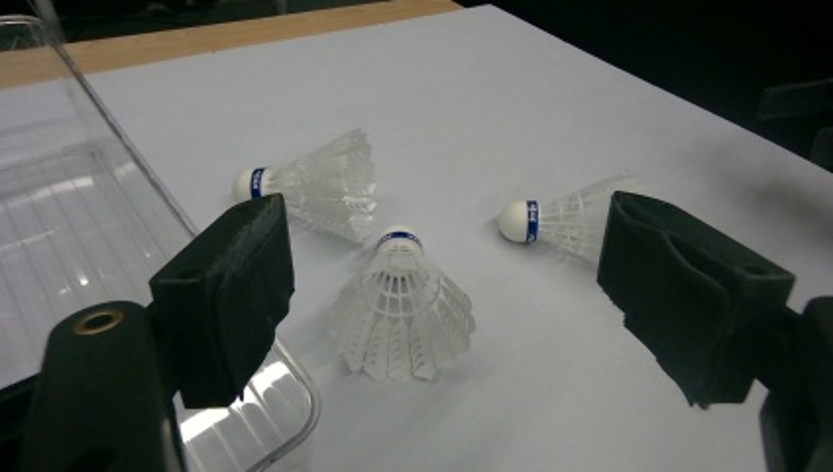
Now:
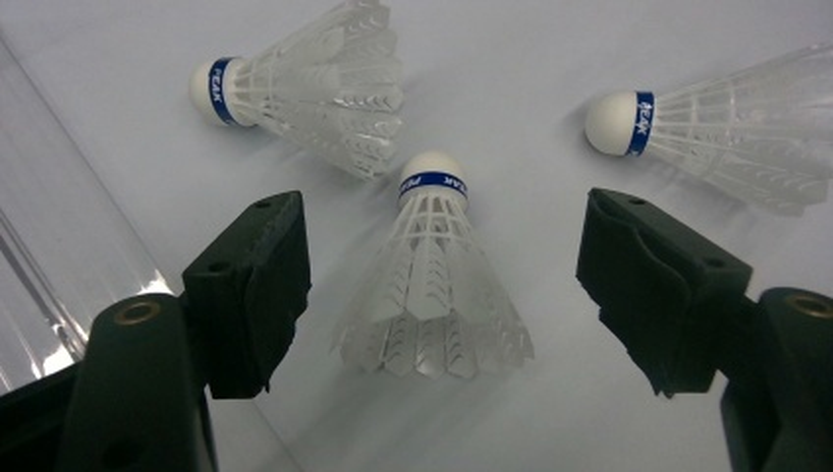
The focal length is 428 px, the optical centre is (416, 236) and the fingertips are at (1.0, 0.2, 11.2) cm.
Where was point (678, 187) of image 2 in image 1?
[567, 265]
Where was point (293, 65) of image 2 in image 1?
[309, 177]
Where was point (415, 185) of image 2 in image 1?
[387, 239]
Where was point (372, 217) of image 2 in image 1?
[354, 273]
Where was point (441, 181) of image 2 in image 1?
[405, 237]
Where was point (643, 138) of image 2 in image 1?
[535, 226]
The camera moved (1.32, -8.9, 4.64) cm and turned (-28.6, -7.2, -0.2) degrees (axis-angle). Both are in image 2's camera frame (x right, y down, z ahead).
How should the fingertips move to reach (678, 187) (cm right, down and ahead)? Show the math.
In image 1: (567, 265)
Lens distortion: small
With the camera's turn undone = (567, 265) rotated by (28.6, 7.2, 0.2) degrees = (651, 34)
Disparity in y = 34 - 187 = -153 px
Pixels from centre = 34 - 236 = -202 px
Depth = (focal length * move down - pixels from centre * move ahead) / disparity = (428 * (-8.9) - (-202) * 4.64) / (-153) = (-3809.2 - (-937.28)) / (-153) = -2871.92 / (-153) = 18.8 cm
Right of the camera = (x - centre x) * depth / focal length = (678 - 416) * 18.8 / 428 = 11.5 cm
Down from the camera = (y - centre y) * depth / focal length = (187 - 236) * 18.8 / 428 = -2.2 cm
Offset = (right, down, depth) - fingertips = (11.5, -2.2, 18.8) - (1.0, 0.2, 11.2) = (10.5, -2.4, 7.6) cm
Between the fingers? no
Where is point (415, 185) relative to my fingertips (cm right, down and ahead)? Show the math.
In image 1: (387, 239)
Lens distortion: small
With the camera's turn undone = (387, 239) rotated by (28.6, 7.2, 0.2) degrees = (442, 6)
Disparity in y = 6 - 185 = -179 px
Pixels from centre = 6 - 236 = -230 px
Depth = (focal length * move down - pixels from centre * move ahead) / disparity = (428 * (-8.9) - (-230) * 4.64) / (-179) = (-3809.2 - (-1067.2)) / (-179) = -2742 / (-179) = 15.3 cm
Right of the camera = (x - centre x) * depth / focal length = (415 - 416) * 15.3 / 428 = 0.0 cm
Down from the camera = (y - centre y) * depth / focal length = (185 - 236) * 15.3 / 428 = -1.8 cm
Offset = (right, down, depth) - fingertips = (0.0, -1.8, 15.3) - (1.0, 0.2, 11.2) = (-1.0, -2.0, 4.1) cm
Between the fingers? no
